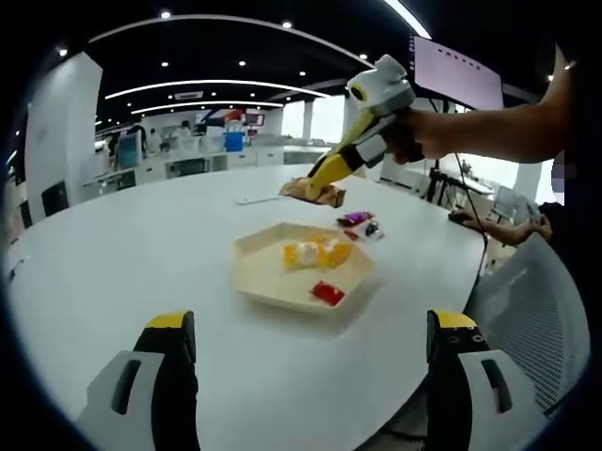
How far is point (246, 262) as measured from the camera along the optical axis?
30.8 centimetres

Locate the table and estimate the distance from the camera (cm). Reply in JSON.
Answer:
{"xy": [140, 254], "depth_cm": 28.6}

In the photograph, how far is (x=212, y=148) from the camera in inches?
85.45

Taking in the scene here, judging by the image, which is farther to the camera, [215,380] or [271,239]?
[271,239]

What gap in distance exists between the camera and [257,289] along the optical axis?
257 mm

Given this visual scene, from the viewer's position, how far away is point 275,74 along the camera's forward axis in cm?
404.3

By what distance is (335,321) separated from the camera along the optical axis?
22.4cm

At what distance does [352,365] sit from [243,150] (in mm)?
2560

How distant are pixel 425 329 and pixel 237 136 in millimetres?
2651

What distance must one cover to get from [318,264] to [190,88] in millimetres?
6569

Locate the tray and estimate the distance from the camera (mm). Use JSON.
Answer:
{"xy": [259, 273], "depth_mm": 287}

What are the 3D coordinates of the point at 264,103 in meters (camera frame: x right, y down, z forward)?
(-1.490, -4.200, 5.615)

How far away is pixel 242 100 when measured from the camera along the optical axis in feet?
18.06

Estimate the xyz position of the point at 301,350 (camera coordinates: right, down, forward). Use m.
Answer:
(-0.008, 0.130, 0.183)

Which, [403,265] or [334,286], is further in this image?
[403,265]

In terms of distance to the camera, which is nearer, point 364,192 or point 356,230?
point 356,230

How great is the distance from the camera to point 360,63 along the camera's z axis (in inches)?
117.71

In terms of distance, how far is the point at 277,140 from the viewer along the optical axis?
12.878ft

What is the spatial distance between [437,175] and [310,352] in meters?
0.92
